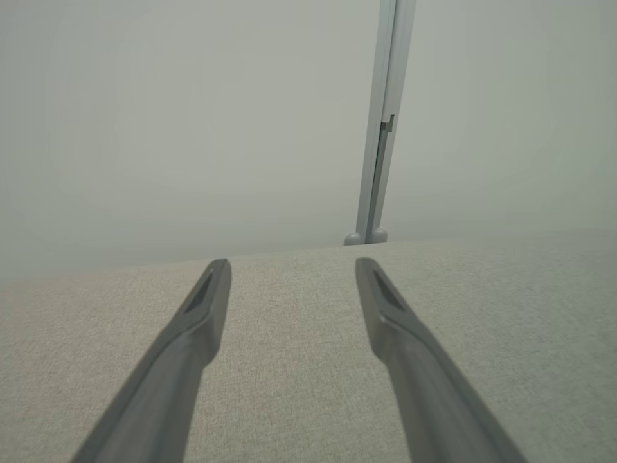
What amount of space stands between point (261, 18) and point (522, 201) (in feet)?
2.500

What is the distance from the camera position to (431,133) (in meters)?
0.700

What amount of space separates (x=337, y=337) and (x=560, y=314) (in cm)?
22.7

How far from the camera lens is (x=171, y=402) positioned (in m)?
0.059

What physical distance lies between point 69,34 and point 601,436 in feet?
2.545

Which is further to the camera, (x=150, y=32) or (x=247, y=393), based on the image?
(x=150, y=32)

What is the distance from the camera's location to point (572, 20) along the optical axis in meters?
0.663

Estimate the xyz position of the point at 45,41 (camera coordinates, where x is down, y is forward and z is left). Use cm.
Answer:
(-29.9, 47.2, 41.0)

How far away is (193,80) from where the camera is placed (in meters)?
0.547

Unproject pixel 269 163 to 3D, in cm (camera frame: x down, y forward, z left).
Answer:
(-13.7, 63.6, 7.7)

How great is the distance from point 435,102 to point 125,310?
680mm

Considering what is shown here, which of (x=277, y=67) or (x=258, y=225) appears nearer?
(x=277, y=67)

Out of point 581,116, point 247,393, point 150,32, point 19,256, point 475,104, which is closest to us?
point 247,393

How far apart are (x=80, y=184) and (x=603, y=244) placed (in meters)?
0.891

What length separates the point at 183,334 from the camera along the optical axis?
0.072m

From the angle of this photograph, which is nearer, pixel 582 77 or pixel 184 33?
pixel 184 33

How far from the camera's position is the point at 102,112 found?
1.743 ft

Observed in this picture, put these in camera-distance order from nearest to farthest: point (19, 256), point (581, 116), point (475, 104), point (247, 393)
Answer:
point (247, 393) < point (19, 256) < point (475, 104) < point (581, 116)

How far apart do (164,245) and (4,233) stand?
29.2cm

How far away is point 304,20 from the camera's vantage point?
553 millimetres

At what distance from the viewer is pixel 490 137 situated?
2.409 ft

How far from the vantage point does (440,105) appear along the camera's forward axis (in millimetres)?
678

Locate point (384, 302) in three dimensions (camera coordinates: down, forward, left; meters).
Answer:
(0.020, 0.086, -0.021)
